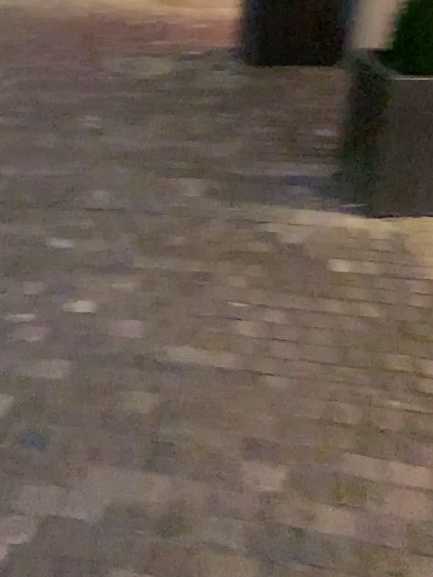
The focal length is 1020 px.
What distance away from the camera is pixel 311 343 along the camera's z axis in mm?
2755

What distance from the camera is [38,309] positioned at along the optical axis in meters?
2.79

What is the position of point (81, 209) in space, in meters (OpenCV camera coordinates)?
(-0.48, -0.28, 3.56)

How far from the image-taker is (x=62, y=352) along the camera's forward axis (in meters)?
2.57

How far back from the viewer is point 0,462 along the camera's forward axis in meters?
2.11

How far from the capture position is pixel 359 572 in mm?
1926

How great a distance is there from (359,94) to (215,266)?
0.98 m

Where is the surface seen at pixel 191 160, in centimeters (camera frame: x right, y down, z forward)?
(-10, -52, 414)

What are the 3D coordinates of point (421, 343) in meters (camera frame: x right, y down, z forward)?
(0.55, 0.15, 2.82)

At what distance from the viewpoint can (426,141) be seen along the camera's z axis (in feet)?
12.1

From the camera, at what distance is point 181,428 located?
7.54 ft

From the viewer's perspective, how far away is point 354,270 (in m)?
3.24

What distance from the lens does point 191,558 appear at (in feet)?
6.24
